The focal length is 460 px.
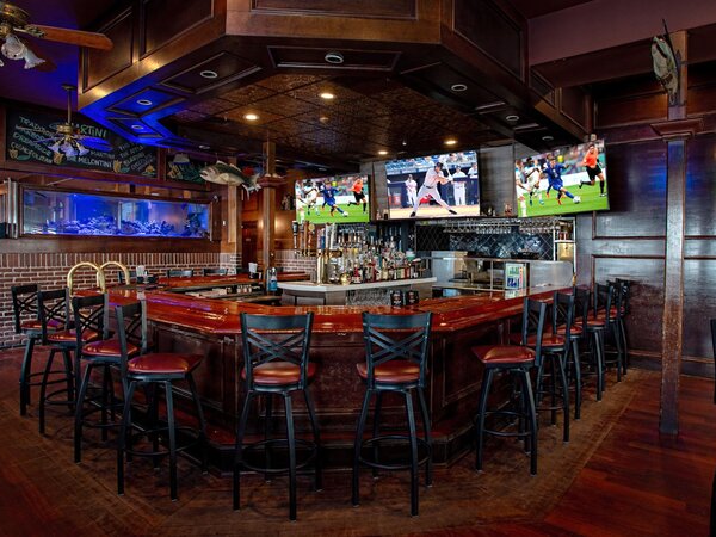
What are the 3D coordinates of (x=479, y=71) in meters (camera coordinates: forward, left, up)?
(3.33, -0.89, 1.44)

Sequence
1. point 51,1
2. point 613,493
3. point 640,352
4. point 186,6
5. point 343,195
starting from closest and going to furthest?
point 613,493 < point 186,6 < point 51,1 < point 640,352 < point 343,195

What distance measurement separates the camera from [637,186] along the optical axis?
17.9ft

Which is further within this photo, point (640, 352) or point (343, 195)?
point (343, 195)

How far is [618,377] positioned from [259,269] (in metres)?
5.83

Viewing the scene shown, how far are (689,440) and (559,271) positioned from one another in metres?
2.98

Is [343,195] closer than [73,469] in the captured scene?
No

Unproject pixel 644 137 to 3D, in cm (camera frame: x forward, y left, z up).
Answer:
(535, -342, 156)

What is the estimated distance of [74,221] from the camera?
7.23 metres

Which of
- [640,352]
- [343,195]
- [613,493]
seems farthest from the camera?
[343,195]

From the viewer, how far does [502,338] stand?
12.7 feet

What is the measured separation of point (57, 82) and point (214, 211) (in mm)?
3329

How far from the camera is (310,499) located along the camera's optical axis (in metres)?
2.69

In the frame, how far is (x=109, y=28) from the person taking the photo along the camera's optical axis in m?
4.15

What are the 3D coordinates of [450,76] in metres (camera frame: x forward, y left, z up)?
(3.41, -0.69, 1.42)

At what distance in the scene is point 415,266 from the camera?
20.9 ft

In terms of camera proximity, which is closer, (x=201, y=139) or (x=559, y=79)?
(x=559, y=79)

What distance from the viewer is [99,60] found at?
4.27 m

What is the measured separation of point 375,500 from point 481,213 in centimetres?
455

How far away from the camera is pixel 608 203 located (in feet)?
17.1

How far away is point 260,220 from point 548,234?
766 cm

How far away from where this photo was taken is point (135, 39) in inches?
149

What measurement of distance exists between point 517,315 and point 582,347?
2.17 m
